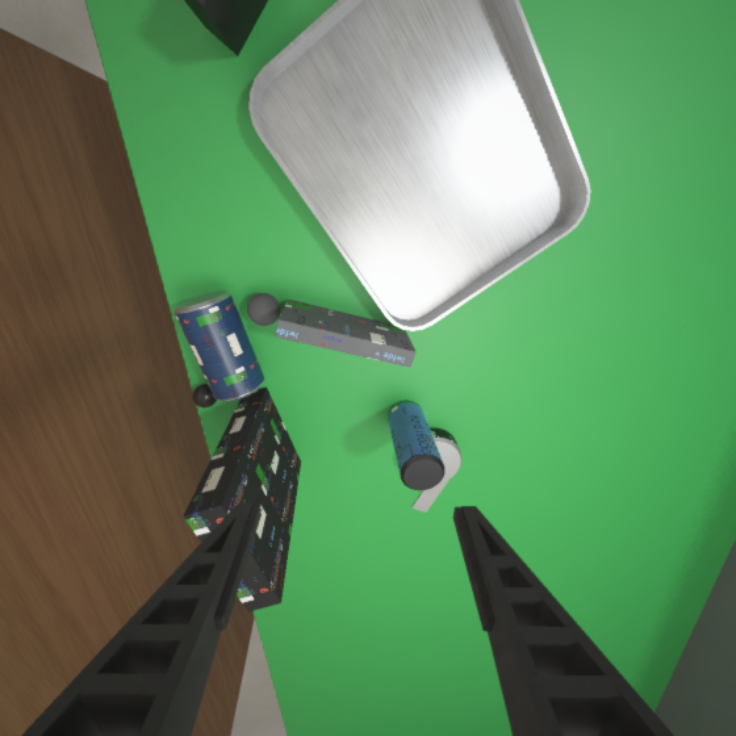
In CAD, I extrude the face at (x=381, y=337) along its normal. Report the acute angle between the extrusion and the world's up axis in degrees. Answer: 89 deg
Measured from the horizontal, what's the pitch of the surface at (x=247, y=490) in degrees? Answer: 90 deg
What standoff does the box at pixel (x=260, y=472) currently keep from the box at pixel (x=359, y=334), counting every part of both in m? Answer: 0.108 m
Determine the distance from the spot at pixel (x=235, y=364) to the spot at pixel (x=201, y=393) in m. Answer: 0.086 m
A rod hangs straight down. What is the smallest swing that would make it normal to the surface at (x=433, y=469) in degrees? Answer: 1 deg
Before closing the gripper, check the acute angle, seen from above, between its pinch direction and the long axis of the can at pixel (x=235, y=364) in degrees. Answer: 75 deg
